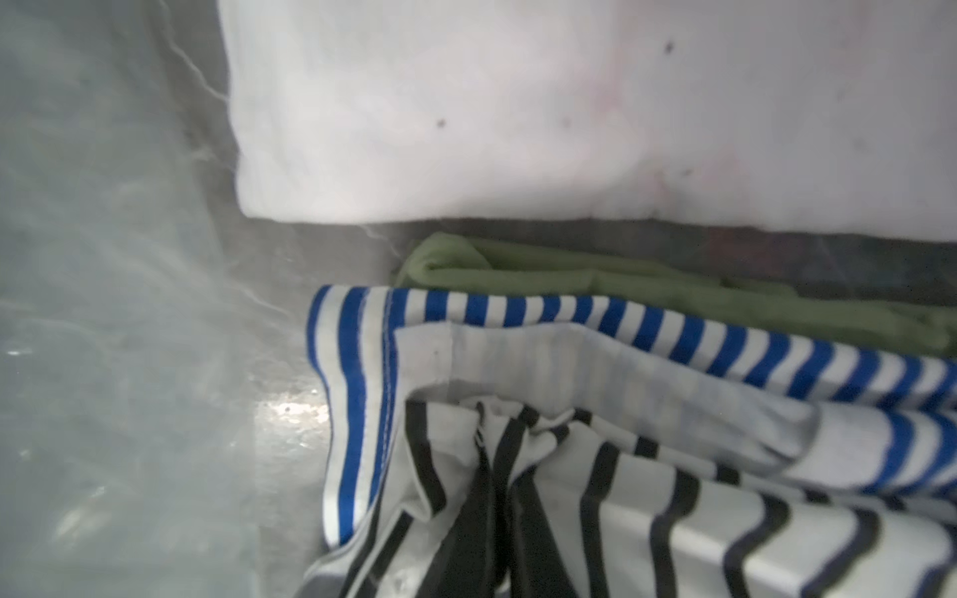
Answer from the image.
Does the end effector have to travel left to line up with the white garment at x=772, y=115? No.
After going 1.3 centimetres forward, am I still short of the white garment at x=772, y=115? Yes.
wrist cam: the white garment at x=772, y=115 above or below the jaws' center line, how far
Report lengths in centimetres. up by 8.8
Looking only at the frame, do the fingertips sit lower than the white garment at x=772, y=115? Yes.
